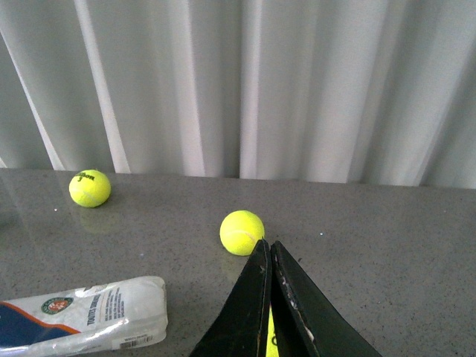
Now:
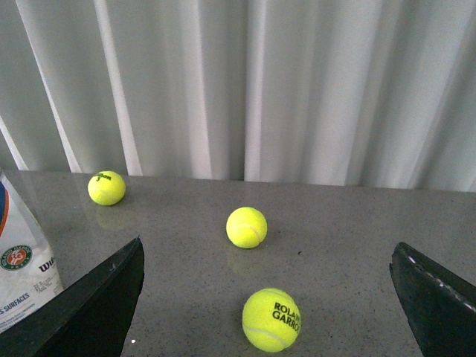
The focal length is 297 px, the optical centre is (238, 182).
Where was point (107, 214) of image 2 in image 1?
[91, 217]
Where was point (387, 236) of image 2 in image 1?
[394, 240]
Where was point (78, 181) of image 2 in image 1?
[61, 180]
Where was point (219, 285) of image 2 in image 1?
[212, 299]
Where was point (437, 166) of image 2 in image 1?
[445, 162]
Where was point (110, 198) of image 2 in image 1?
[94, 199]
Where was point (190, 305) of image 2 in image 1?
[179, 322]
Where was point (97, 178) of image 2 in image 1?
[78, 178]
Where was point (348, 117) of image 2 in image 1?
[351, 111]
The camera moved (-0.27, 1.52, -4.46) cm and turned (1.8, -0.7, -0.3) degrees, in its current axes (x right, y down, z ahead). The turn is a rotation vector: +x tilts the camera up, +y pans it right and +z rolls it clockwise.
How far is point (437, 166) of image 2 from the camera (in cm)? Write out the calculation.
In image 1: (445, 162)
Lens distortion: small
With the camera's turn undone = (445, 162) rotated by (-1.8, 0.7, 0.3) degrees = (450, 172)
Parallax in x = 450 - 437 = 13 px
Pixels from centre = 450 - 238 = 212 px
Depth = (focal length * move right - pixels from centre * move ahead) / parallax = (297 * (-0.27) - 212 * (-4.46)) / 13 = (-80.19 - (-945.52)) / 13 = 865.33 / 13 = 66.6 cm
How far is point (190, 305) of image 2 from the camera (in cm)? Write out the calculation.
In image 1: (179, 322)
Lens distortion: small
With the camera's turn undone = (179, 322) rotated by (-1.8, 0.7, 0.3) degrees = (181, 333)
Parallax in y = 333 - 305 = 28 px
Pixels from centre = 333 - 182 = 151 px
Depth = (focal length * move down - pixels from centre * move ahead) / parallax = (297 * 1.52 - 151 * (-4.46)) / 28 = (451.44 - (-673.46)) / 28 = 1124.9 / 28 = 40.2 cm
